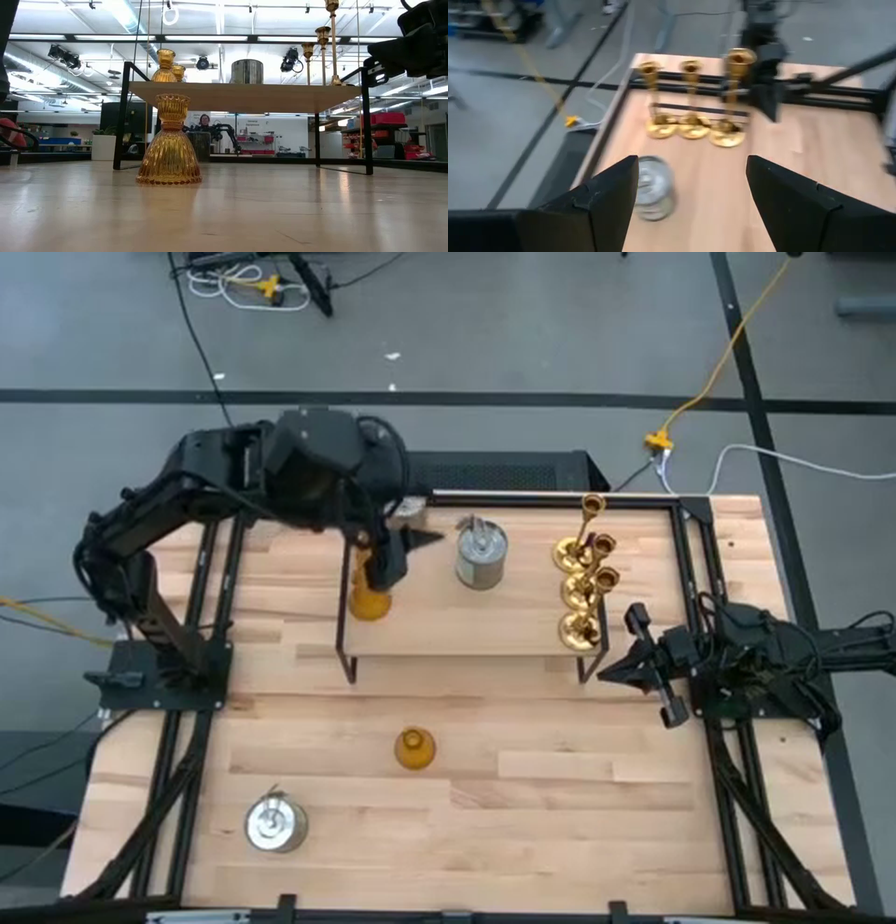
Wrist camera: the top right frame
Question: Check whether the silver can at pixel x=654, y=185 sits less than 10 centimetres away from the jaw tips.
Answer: no

